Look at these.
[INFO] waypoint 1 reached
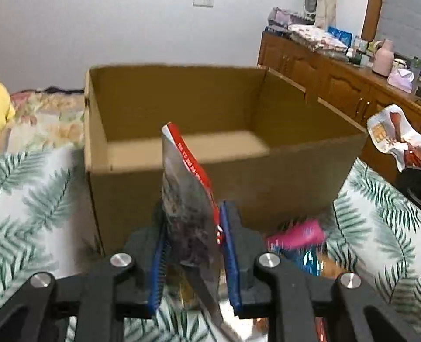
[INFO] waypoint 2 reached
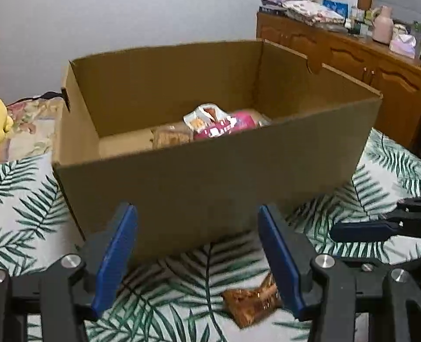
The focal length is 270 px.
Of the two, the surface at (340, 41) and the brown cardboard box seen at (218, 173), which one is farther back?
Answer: The surface at (340, 41).
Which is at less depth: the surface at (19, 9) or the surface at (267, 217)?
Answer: The surface at (267, 217).
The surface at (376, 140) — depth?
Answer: 16 inches.
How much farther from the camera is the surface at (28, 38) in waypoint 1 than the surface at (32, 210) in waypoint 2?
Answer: 44 inches.
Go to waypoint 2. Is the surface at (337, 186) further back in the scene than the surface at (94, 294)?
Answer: Yes.
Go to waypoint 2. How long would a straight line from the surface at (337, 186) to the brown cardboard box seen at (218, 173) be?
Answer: 8 inches.
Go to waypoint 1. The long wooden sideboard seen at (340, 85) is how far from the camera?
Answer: 59 inches.
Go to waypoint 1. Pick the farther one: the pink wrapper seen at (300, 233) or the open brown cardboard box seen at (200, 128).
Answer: The open brown cardboard box.
